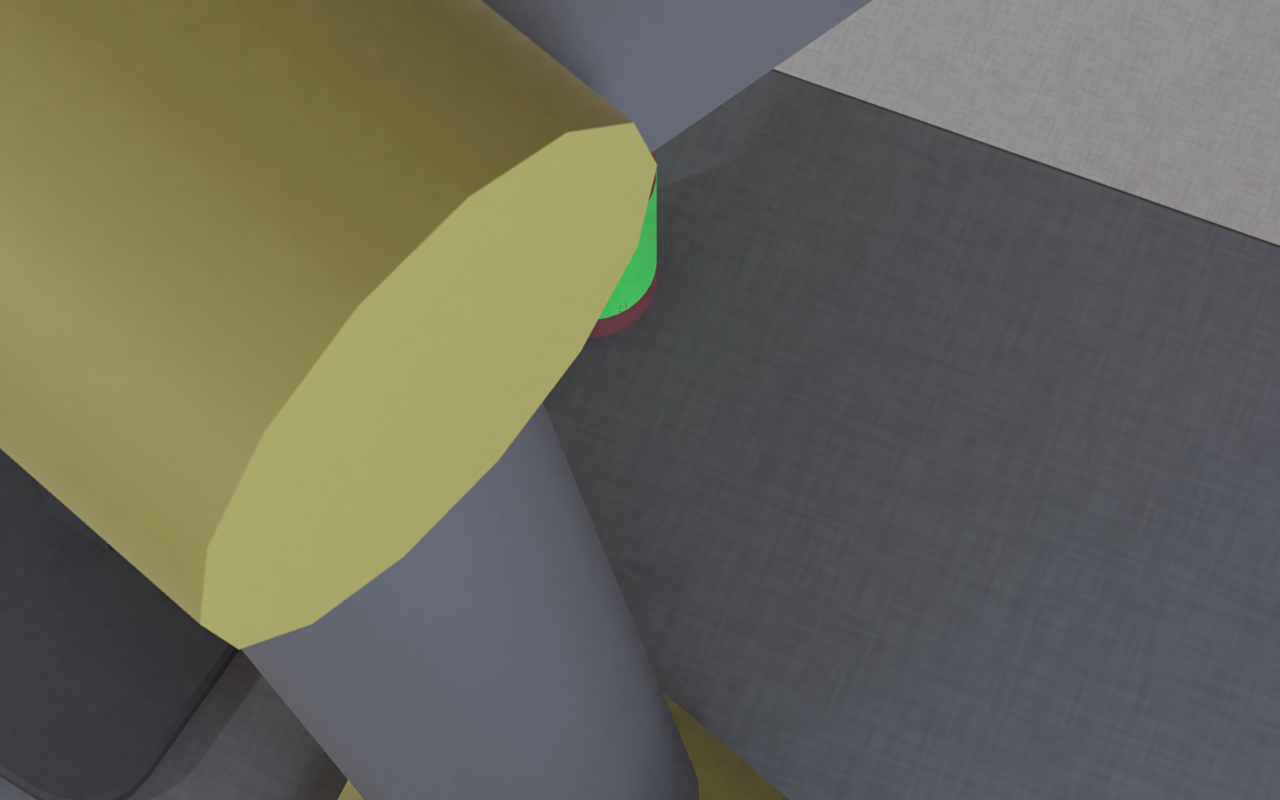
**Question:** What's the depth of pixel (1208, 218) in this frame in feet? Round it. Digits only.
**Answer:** 8

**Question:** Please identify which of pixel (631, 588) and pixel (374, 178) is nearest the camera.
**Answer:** pixel (374, 178)

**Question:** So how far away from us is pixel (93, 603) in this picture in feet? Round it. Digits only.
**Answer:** 4

